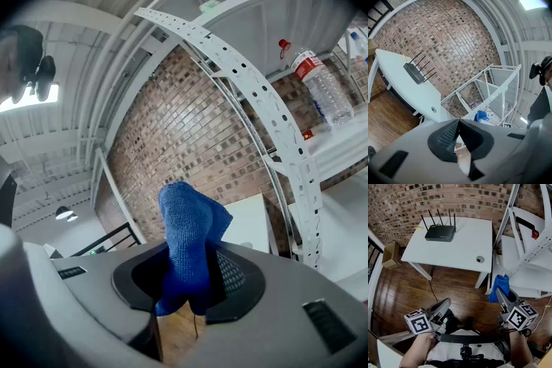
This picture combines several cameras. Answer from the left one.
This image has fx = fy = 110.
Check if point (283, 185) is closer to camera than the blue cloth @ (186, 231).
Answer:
No.
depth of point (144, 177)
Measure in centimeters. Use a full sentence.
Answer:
Relative to the camera, point (144, 177) sits at a depth of 147.2 centimeters.
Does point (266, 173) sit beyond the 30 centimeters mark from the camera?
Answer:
Yes.
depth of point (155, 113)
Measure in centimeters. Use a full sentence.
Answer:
The z-distance from the camera to point (155, 113) is 106.1 centimeters.
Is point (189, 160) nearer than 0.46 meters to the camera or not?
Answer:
No.
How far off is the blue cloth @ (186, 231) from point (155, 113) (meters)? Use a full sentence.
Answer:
Going straight from point (155, 113) to the blue cloth @ (186, 231) covers 1.316 meters.
